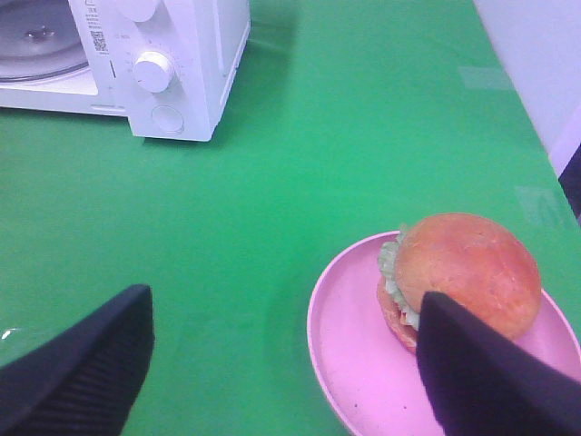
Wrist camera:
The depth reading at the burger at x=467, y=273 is 12.5 in.
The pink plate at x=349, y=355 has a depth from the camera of 14.8 in.
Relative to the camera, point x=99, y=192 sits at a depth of 19.4 in.
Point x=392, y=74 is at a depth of 25.9 in.
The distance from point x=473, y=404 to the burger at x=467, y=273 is 9.4 in.
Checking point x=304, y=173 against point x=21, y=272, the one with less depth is point x=21, y=272.
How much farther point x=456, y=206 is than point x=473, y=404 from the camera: 15.8 in.
